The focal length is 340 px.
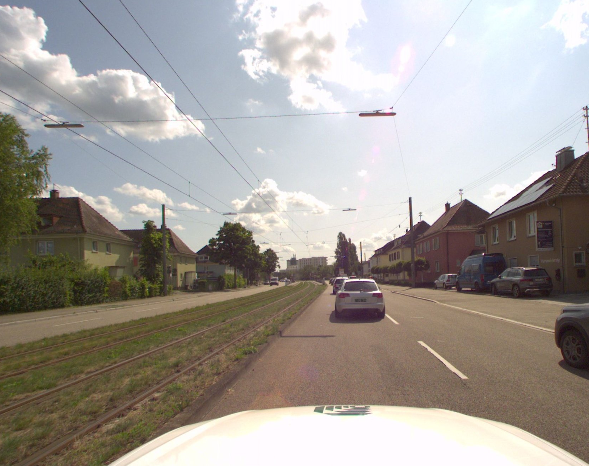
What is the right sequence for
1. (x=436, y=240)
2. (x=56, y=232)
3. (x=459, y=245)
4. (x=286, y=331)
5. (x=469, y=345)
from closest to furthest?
(x=469, y=345)
(x=286, y=331)
(x=56, y=232)
(x=459, y=245)
(x=436, y=240)

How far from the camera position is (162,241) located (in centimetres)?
4249

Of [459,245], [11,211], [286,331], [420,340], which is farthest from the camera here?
[459,245]

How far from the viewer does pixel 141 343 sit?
8640mm

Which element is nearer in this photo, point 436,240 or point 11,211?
point 11,211

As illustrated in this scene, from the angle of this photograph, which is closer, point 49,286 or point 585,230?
point 585,230

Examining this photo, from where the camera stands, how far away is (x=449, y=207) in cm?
4861

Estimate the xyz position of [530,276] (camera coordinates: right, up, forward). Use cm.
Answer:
(1289, -227, 1712)

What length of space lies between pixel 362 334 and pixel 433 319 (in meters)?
3.93

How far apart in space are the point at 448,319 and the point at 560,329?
5799mm

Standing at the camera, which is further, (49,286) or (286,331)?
(49,286)

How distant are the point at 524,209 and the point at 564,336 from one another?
21.0 meters

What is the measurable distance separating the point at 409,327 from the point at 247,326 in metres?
5.04

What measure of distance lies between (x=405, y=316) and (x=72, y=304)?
26279 millimetres

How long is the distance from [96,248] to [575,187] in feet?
135

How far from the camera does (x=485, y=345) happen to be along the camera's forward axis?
6766 mm

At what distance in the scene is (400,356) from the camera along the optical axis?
6.15 metres

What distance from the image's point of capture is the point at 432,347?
6.72 m

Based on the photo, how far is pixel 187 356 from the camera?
6.84 m

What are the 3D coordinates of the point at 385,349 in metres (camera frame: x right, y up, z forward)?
(1.91, -2.37, 6.73)

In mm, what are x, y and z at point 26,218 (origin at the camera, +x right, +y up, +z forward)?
(-15091, 612, 22148)

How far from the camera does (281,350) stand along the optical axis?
717cm

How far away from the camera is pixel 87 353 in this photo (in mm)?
7696
